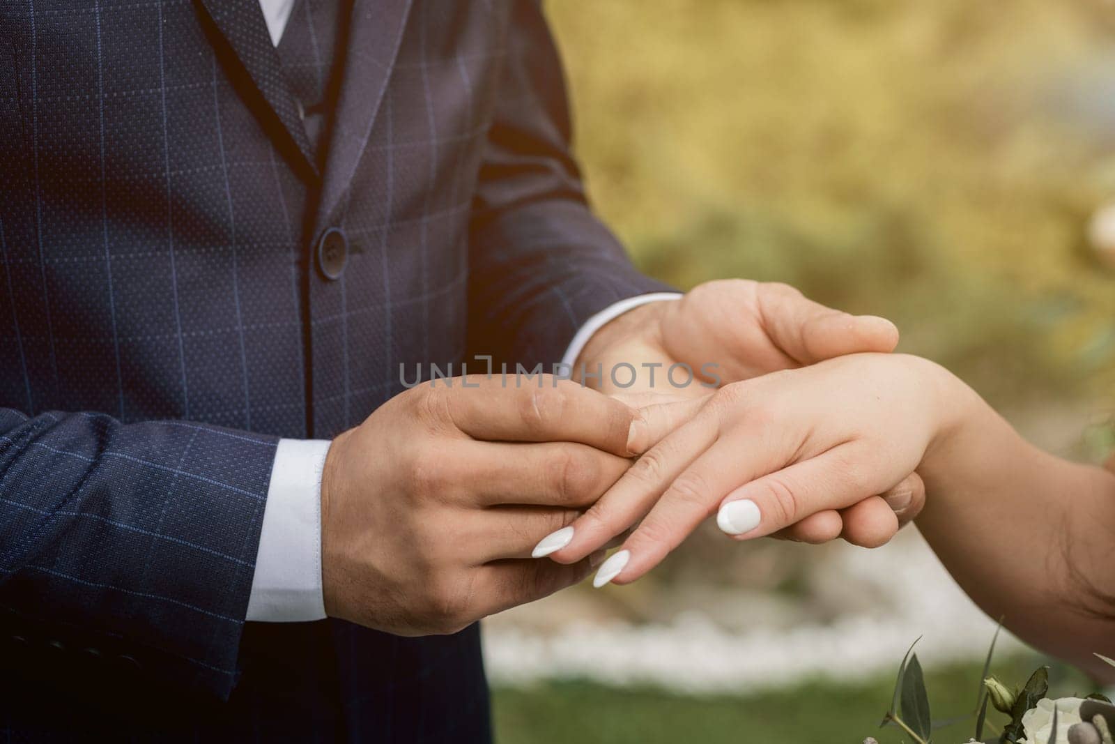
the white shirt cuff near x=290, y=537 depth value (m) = 0.592
